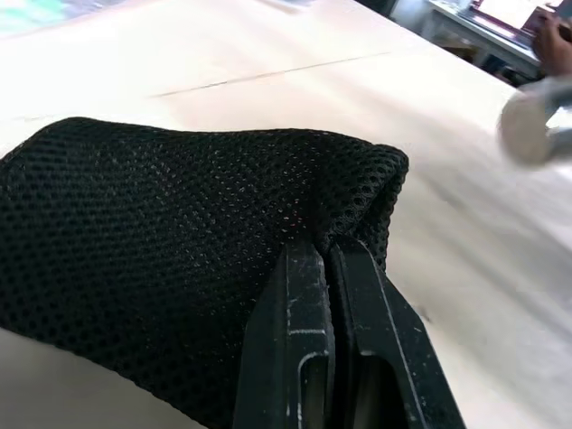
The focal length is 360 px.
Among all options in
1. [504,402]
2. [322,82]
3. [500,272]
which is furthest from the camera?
[322,82]

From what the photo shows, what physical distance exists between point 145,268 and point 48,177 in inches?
2.18

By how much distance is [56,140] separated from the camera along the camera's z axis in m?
0.137

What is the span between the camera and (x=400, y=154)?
116 mm

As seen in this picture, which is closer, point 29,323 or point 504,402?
point 29,323

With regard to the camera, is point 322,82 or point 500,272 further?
point 322,82

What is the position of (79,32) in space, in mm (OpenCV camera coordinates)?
(-152, -134, 261)

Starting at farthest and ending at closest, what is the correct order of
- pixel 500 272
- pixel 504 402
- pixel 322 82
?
1. pixel 322 82
2. pixel 500 272
3. pixel 504 402

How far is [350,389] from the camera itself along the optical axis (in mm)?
59

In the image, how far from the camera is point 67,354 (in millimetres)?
99

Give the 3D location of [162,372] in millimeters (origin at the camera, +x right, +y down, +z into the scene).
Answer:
(-31, 39, 88)

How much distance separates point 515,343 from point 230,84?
0.828 feet

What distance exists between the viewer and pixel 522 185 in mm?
324

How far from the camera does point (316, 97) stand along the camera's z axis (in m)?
0.318

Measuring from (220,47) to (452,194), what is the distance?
23.9 cm

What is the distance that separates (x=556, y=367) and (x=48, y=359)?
21.8cm

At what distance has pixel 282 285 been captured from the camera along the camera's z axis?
6.7cm

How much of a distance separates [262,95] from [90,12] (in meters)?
0.160

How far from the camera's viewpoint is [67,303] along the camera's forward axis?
103mm

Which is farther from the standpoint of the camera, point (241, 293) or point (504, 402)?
point (504, 402)

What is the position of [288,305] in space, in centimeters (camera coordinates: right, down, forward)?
(0.0, 1.6, 6.3)

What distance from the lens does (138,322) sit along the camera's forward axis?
96 millimetres

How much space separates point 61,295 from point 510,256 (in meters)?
0.251
